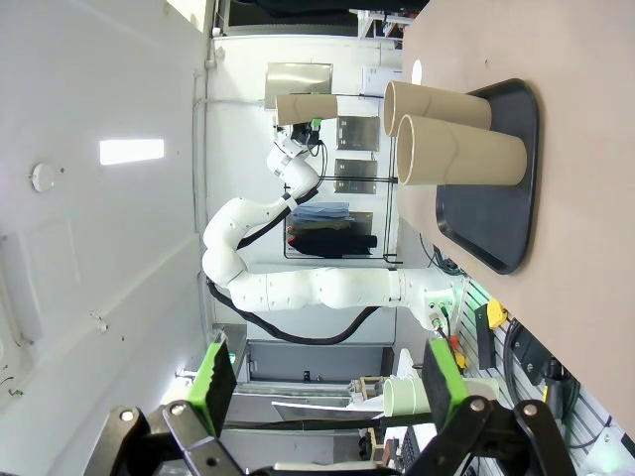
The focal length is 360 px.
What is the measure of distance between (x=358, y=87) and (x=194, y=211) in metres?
2.723

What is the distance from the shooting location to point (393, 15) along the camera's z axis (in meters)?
2.516

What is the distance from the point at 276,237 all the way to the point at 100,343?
2733 millimetres

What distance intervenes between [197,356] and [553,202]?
16.295 feet

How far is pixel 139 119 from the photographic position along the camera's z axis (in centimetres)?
279.4

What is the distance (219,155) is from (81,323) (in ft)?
10.548

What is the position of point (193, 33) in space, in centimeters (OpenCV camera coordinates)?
(-164.9, -271.6, 382.8)

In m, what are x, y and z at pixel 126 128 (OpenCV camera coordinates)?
(-1.638, -0.982, 2.580)

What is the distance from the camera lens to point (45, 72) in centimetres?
146.2

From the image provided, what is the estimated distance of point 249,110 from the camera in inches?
179.80

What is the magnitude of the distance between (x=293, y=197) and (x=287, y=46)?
13.653 ft

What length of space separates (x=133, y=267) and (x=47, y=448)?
5.761 feet

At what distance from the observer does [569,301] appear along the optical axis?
1.034ft

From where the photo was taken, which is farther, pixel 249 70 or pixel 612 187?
pixel 249 70

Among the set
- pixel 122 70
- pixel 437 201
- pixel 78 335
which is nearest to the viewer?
pixel 437 201

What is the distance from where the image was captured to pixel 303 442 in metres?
3.291

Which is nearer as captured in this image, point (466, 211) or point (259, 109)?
point (466, 211)

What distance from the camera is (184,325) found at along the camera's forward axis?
4103 millimetres

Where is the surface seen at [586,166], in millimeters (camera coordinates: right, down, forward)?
(262, -80, 285)

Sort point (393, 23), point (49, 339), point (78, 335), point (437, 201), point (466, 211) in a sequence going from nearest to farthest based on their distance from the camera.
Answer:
point (466, 211)
point (437, 201)
point (49, 339)
point (78, 335)
point (393, 23)

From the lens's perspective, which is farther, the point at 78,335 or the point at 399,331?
the point at 399,331

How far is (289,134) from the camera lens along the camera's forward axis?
1042 mm

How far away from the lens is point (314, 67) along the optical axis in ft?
14.578
